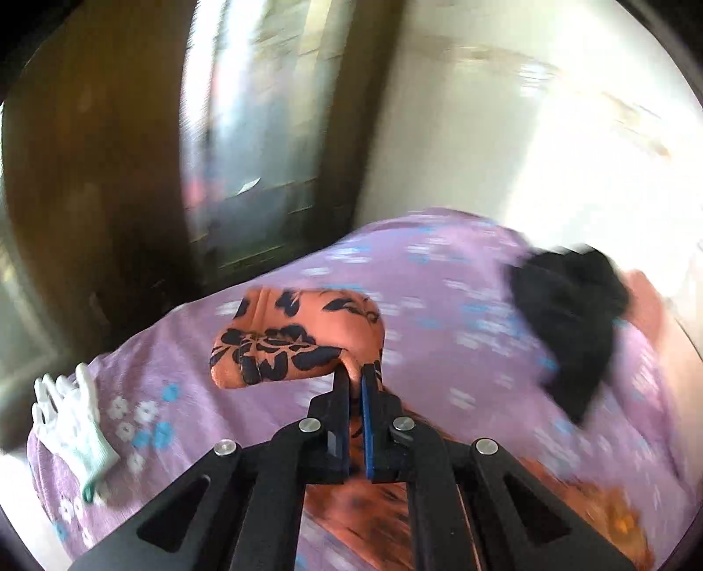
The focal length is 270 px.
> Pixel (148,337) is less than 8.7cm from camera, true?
No
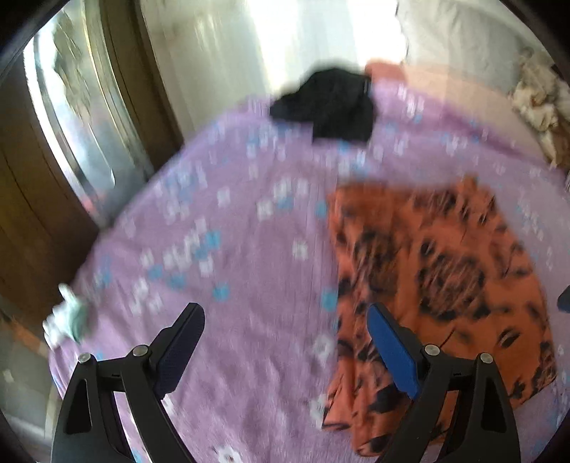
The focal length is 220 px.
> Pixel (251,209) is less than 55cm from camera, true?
Yes
